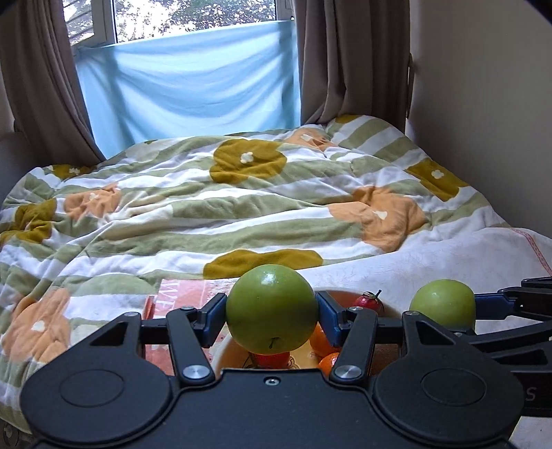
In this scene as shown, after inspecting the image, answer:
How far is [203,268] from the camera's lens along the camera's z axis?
1.866 ft

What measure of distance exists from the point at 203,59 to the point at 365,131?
0.868 m

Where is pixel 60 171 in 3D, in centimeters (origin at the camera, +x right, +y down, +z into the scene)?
(-100.1, -32.4, 87.6)

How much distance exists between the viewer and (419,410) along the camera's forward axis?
42 mm

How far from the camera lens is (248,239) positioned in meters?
0.618

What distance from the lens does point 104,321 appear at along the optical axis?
0.463 metres

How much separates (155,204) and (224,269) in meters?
0.346

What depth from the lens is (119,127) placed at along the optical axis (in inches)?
44.90

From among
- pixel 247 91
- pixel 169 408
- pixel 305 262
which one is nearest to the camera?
pixel 169 408

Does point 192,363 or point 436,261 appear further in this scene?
point 436,261

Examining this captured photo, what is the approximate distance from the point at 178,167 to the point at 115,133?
68.8 centimetres

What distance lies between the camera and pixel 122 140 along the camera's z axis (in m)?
1.186

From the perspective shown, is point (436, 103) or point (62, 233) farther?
point (436, 103)

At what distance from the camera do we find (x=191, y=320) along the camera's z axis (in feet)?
0.344

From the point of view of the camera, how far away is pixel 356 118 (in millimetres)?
1011

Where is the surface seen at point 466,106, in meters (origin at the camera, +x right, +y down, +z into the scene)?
(0.852, -0.580, 0.764)

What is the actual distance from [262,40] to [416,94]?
33.74 inches

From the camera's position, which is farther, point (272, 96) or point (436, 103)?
point (272, 96)

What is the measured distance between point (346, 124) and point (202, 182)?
0.691 meters

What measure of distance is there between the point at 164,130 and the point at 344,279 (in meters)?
1.302

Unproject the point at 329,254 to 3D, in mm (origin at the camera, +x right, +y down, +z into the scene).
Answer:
(127, 32, 561)

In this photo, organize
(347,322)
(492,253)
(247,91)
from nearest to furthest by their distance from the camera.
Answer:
1. (347,322)
2. (492,253)
3. (247,91)

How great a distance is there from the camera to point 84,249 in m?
0.620
